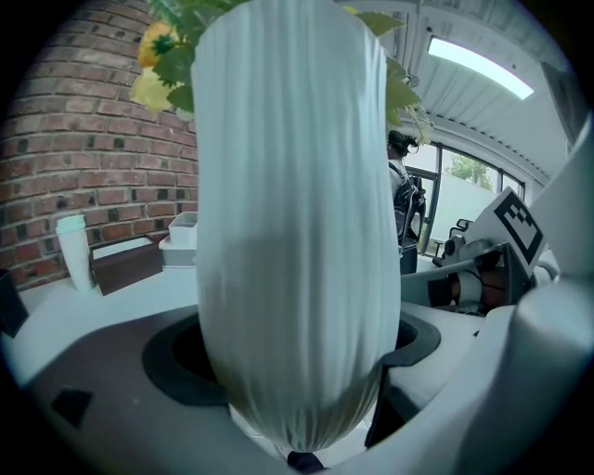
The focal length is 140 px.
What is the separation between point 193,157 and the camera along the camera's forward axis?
47.7 cm

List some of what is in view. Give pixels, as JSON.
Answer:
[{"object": "white ribbed ceramic vase", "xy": [291, 231]}]

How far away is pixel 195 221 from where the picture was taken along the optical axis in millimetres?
473

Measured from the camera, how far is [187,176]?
1.576 ft

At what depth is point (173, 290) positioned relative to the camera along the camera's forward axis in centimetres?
28.1

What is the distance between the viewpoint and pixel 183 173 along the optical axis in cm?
46.2

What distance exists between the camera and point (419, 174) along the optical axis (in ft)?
5.983
